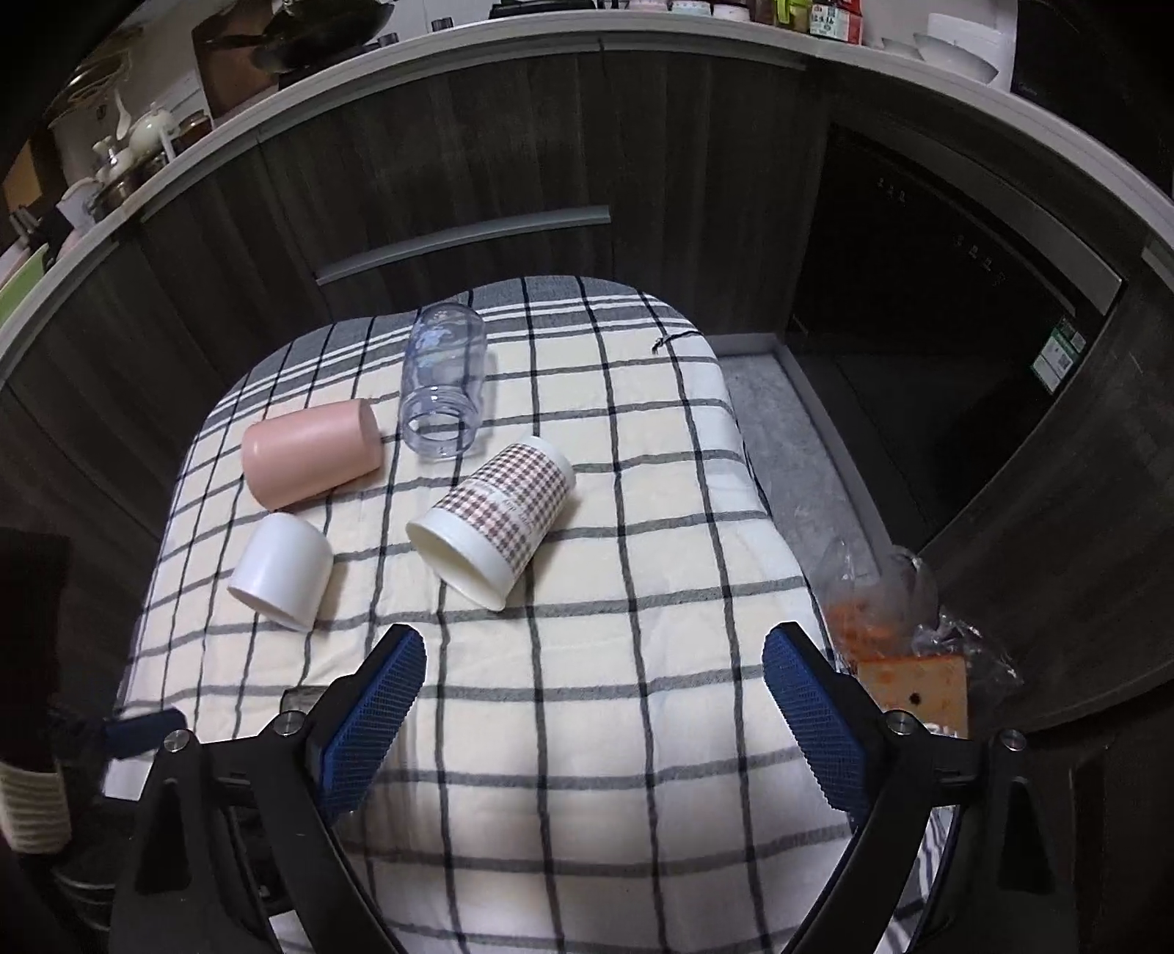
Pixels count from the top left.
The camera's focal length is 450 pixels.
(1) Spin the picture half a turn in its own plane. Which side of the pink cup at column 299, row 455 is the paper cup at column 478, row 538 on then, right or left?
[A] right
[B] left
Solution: B
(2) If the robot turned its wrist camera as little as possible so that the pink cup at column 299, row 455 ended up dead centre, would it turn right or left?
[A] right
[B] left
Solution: B
